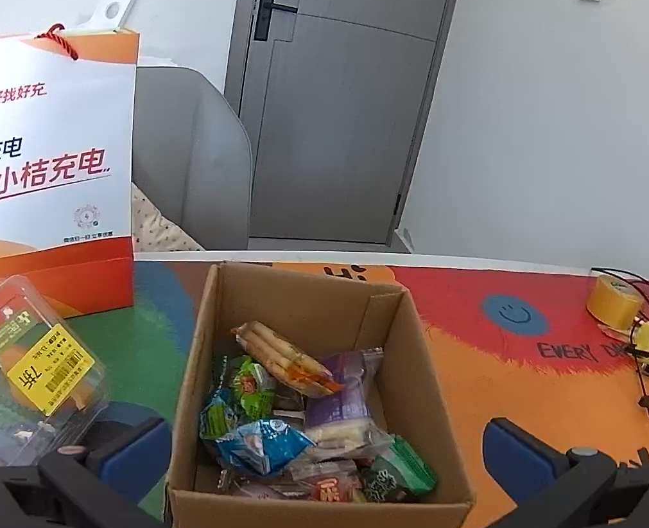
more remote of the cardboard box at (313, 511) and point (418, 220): Point (418, 220)
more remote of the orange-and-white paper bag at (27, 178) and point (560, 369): Point (560, 369)
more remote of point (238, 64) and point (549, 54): Point (238, 64)
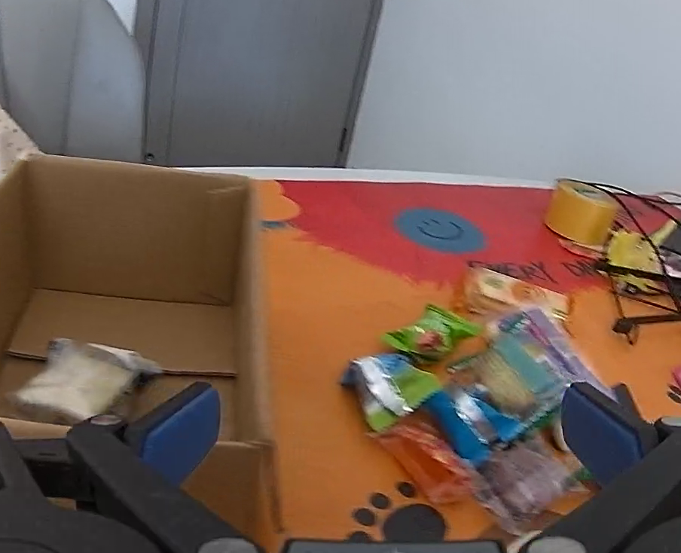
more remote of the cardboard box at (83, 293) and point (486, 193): Point (486, 193)
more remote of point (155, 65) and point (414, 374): Point (155, 65)
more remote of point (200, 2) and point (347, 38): Point (347, 38)
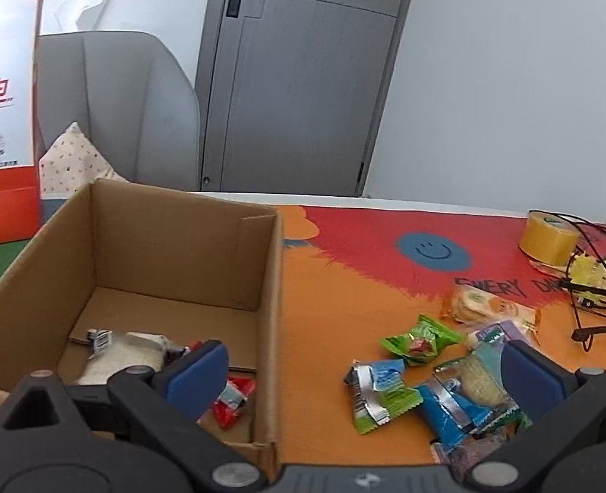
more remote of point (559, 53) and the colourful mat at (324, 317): Point (559, 53)
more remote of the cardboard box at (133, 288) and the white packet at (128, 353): The cardboard box
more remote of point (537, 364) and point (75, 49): Point (75, 49)
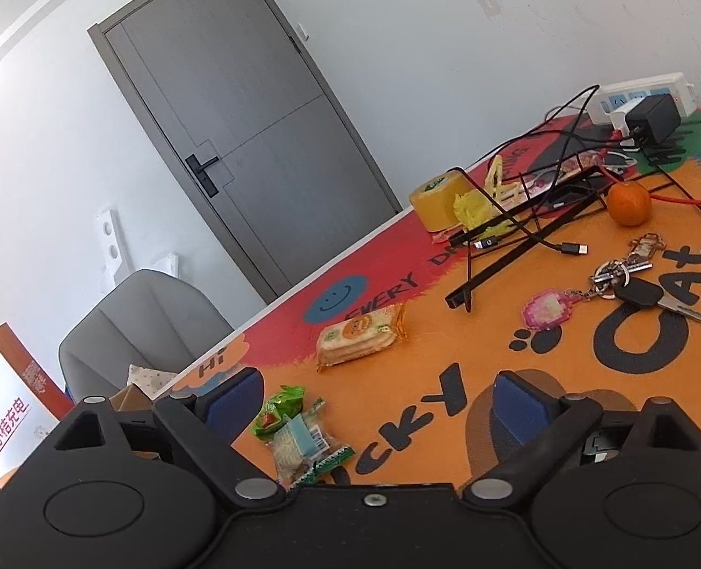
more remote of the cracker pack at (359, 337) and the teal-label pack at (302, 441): The cracker pack
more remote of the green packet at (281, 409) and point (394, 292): Point (394, 292)
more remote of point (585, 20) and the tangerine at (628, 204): Point (585, 20)
